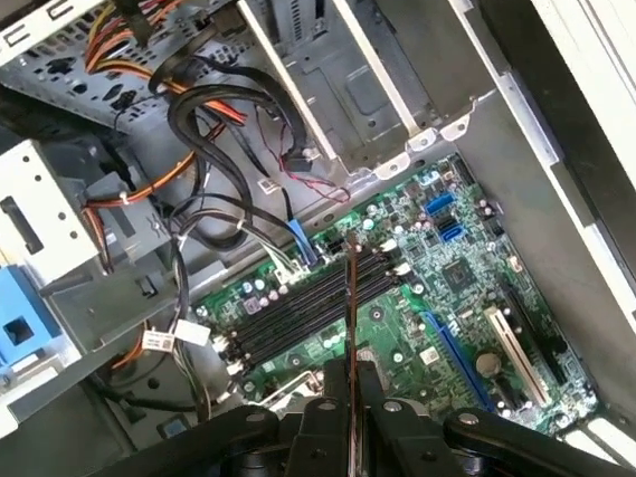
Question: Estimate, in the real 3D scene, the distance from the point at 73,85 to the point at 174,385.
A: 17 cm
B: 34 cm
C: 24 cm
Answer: C

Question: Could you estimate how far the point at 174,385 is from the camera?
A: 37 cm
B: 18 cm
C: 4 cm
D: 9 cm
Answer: A

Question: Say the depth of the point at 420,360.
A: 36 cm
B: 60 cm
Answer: A

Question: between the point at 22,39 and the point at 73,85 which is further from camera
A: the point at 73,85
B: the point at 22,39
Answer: A

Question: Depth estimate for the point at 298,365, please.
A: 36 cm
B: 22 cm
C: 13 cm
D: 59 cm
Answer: A

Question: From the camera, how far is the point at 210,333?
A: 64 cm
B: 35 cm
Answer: B

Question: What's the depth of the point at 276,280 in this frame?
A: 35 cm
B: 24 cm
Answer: A

